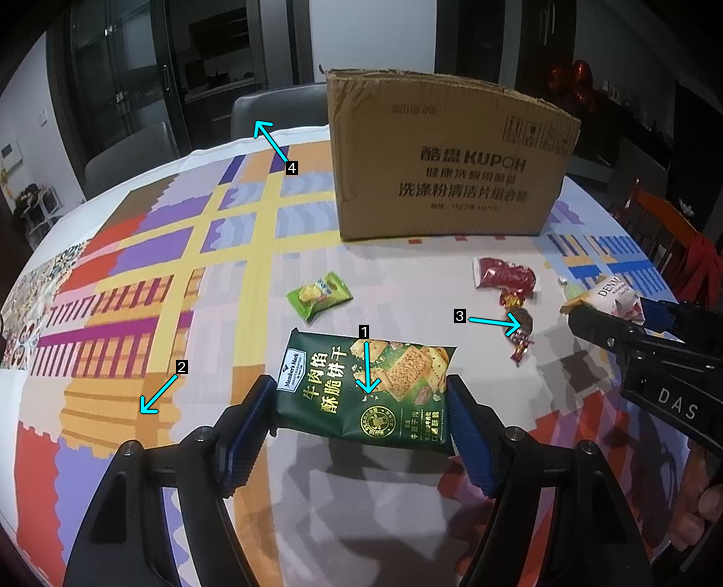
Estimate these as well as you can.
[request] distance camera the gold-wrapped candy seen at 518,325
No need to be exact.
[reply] Approx. 7 inches
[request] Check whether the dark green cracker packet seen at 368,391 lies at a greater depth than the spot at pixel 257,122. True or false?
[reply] False
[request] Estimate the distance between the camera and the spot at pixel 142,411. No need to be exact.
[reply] Approx. 6 inches
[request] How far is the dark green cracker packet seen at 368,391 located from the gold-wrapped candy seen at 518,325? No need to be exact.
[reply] Approx. 5 inches
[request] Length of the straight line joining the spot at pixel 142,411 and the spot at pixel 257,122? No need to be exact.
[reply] Approx. 26 inches
